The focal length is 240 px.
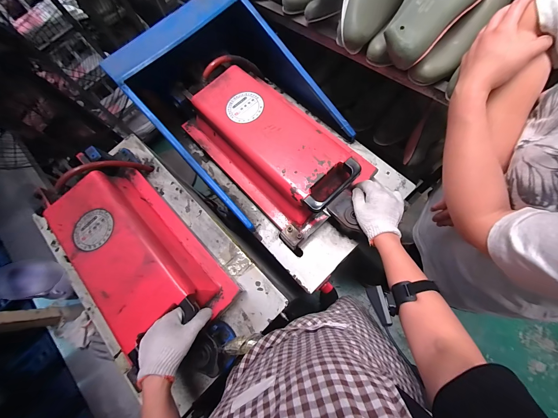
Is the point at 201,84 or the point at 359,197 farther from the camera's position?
the point at 201,84

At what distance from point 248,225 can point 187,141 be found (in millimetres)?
347

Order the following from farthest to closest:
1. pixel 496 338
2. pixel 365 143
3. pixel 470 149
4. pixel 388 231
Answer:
pixel 496 338 > pixel 365 143 > pixel 388 231 > pixel 470 149

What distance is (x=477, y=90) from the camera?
375 millimetres

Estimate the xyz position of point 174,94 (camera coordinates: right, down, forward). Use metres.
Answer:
(-0.293, -0.322, 0.674)

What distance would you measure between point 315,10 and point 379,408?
28.43 inches

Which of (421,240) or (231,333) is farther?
(421,240)

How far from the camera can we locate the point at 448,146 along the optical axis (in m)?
0.406

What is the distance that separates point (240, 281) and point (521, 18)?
704 millimetres

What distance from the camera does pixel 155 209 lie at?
0.648 meters

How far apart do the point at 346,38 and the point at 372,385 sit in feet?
1.919

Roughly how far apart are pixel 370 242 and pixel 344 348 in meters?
0.241

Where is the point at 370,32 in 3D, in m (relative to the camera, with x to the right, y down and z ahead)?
(0.184, -0.354, 0.482)

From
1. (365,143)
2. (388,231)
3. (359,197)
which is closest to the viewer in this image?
(388,231)

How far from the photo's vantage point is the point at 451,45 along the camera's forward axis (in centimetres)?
46.5

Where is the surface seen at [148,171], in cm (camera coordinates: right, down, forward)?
(-40.3, -11.6, 74.2)

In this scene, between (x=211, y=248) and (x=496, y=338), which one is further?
(x=496, y=338)

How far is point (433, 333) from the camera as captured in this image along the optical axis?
1.185ft

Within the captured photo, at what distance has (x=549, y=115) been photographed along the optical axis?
13.85 inches

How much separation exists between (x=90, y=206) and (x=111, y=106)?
1.354 m

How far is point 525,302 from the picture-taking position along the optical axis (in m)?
0.459

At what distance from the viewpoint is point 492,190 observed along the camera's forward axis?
355 mm

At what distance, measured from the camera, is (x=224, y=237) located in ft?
2.126
